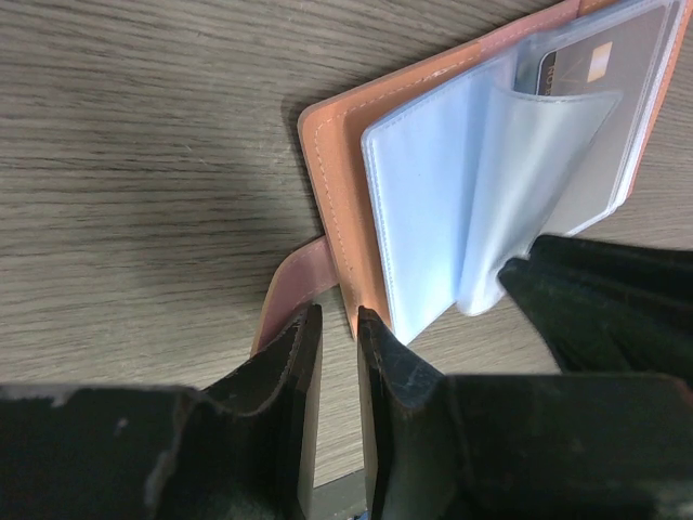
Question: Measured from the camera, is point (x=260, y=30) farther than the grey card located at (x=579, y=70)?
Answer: no

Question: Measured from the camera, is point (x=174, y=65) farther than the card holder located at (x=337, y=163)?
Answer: no

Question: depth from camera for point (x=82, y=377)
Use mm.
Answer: Close to 120 millimetres.

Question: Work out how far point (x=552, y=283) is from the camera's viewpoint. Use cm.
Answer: Estimated at 13.7 centimetres.

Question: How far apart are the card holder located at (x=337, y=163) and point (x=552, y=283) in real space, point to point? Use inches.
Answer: Close to 3.1 inches.

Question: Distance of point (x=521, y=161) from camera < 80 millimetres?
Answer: no

